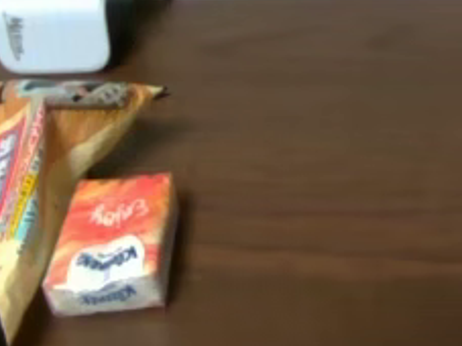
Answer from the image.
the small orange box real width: 53 millimetres.
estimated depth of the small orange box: 288 millimetres.
